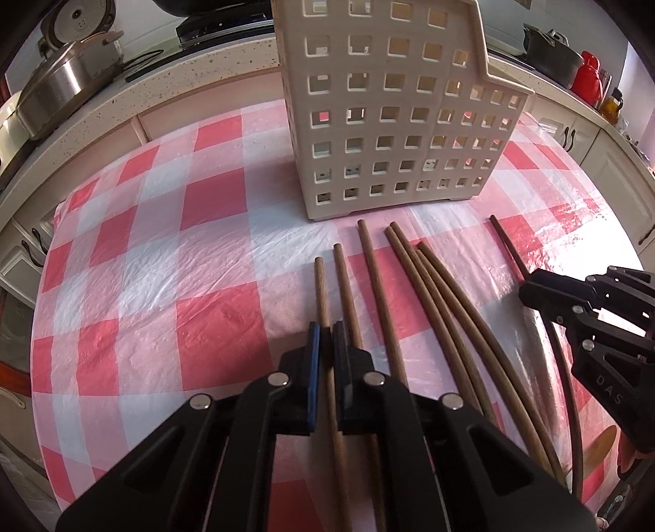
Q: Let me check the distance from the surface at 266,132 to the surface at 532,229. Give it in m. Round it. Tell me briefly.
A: The distance is about 0.27 metres.
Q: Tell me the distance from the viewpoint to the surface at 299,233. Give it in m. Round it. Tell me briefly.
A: 0.16 metres, roughly.
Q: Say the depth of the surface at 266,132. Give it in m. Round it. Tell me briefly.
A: It's about 0.23 metres away.
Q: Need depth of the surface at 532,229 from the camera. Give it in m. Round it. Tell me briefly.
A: 0.16 metres, roughly.
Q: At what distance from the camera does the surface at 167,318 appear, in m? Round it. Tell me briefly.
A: About 0.13 metres.
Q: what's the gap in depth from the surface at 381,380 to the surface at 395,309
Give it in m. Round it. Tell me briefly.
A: The surface at 395,309 is 0.06 metres farther back.
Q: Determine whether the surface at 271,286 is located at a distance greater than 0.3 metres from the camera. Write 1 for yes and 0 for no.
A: 0
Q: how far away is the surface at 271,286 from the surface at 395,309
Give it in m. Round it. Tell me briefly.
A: Estimated: 0.07 metres.
